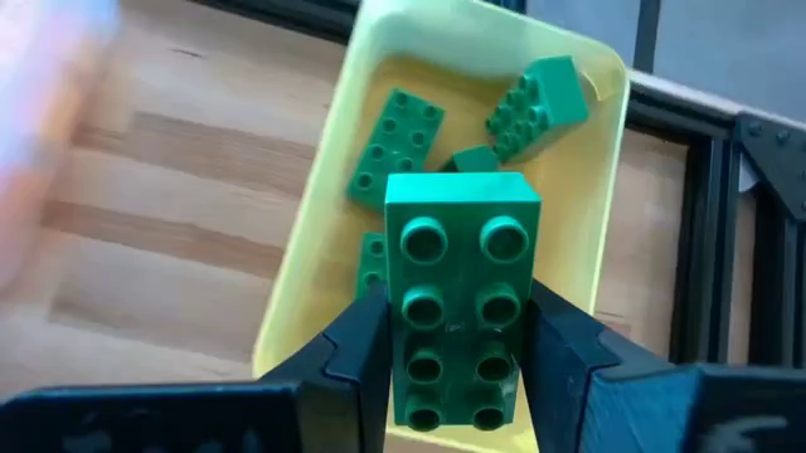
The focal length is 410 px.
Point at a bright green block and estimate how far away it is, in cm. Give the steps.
Pixel: (542, 108)
Edge pixels: (517, 83), (556, 139)
Span in pixels = sqrt((556 - 517)^2 + (139 - 83)^2) = 68 px
Real span ≈ 3.3 cm
Depth = focal length * real span / span in pixels = 410 * 3.3 / 68 = 19.9 cm
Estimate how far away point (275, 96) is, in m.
0.232
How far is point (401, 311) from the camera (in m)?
0.090
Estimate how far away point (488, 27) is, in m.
0.193
